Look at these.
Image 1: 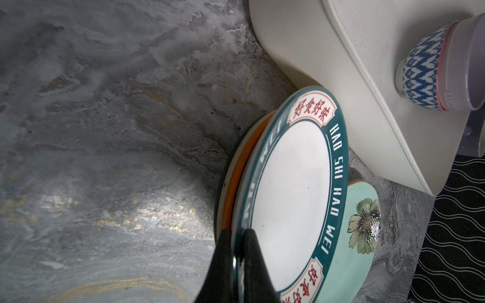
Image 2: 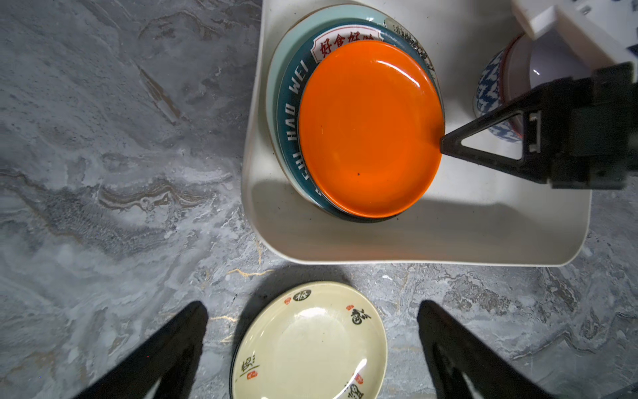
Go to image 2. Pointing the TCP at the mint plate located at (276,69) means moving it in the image up.
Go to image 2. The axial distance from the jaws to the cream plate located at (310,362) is 7 cm.
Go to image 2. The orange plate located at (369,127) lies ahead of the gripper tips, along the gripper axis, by 15 cm.
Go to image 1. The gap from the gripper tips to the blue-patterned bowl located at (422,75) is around 33 cm.
